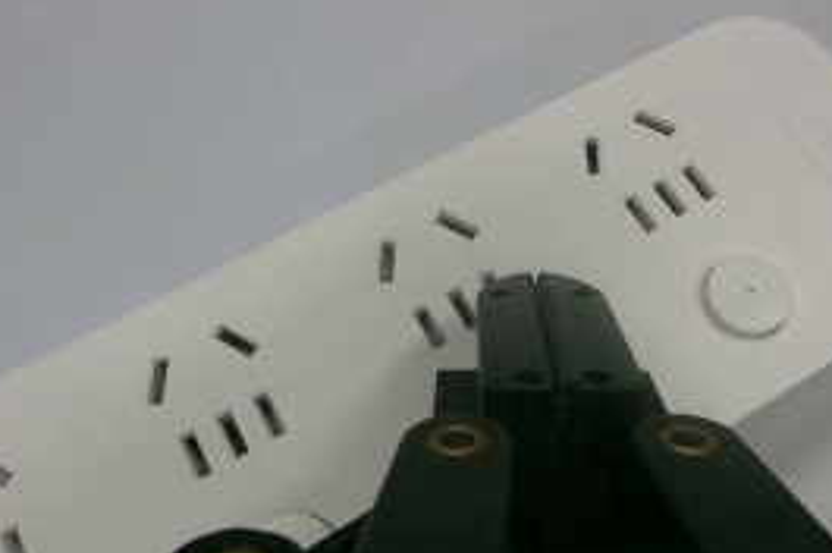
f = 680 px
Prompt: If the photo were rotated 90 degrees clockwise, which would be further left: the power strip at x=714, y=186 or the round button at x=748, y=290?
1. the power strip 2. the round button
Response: 2

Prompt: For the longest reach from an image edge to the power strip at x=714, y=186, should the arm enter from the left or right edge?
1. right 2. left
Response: 2

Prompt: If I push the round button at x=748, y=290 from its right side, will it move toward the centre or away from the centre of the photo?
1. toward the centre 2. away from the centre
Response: 1

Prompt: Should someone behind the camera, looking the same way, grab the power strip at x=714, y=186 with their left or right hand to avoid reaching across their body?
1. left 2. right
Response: 2

